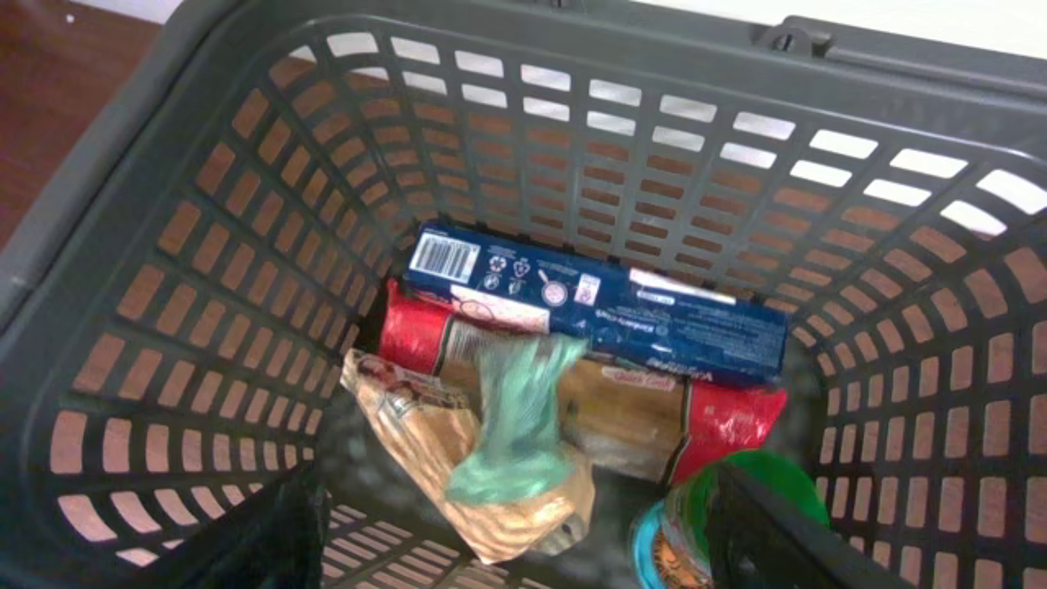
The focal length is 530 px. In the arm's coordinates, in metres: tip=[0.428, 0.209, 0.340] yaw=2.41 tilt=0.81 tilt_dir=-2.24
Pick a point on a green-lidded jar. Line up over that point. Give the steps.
Green-lidded jar: pixel (684, 516)
Spot straight below the gripper: (545, 500)
Offset right in the picture ≈ 0.078 m
Offset up in the picture ≈ -0.008 m
Picture right, in the arm's axes = (cos(yaw), sin(yaw)) = (cos(2.41), sin(2.41)) = (-0.744, 0.668)
Picture up, in the arm's axes = (-sin(yaw), cos(yaw)) = (-0.668, -0.744)
Move = offset right × picture right + offset up × picture up = 0.078 × (-0.744, 0.668) + (-0.008) × (-0.668, -0.744) = (-0.053, 0.058) m
Target = tip + move = (0.428, 0.209) + (-0.053, 0.058) = (0.375, 0.267) m
Length of the move = √((-0.053)² + 0.058²) = 0.079 m
Lined up already (within 0.02 m)? 0.079 ≥ 0.02, so no
